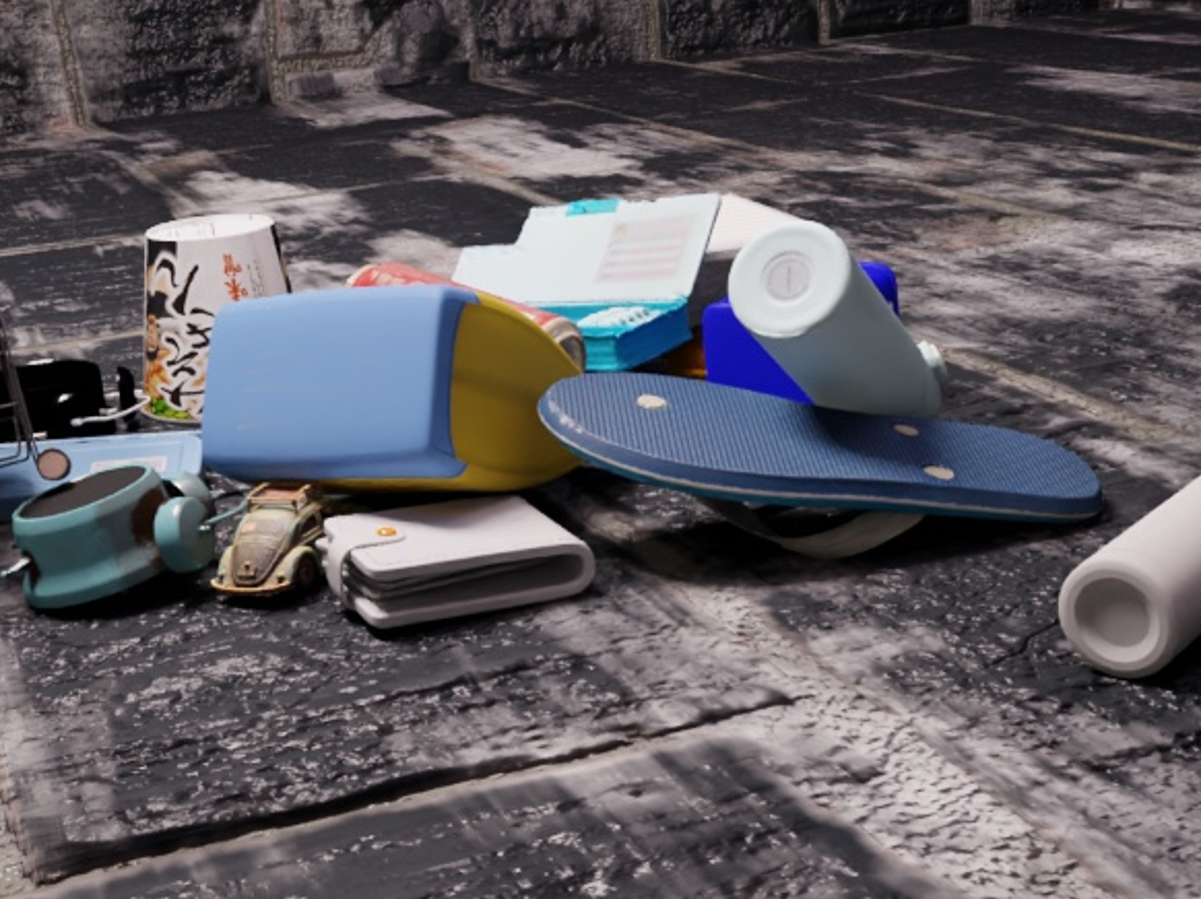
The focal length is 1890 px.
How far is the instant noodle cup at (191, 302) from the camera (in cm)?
129.4
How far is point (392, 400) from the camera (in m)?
0.987
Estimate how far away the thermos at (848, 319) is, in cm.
102.3
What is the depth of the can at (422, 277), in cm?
123.8
